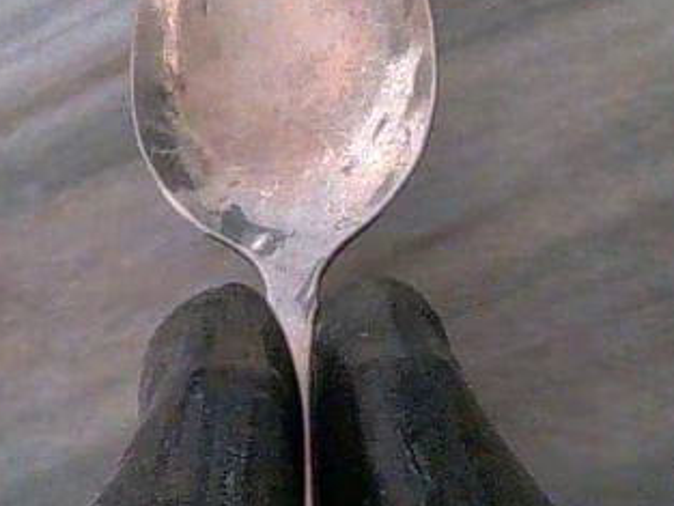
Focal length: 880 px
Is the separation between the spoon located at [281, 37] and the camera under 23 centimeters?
yes
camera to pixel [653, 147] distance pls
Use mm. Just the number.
115
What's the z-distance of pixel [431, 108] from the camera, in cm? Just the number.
11.2
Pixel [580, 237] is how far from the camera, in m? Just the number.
0.110
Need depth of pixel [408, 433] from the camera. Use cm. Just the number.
7.2
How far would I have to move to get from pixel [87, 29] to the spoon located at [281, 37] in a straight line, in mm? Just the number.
76
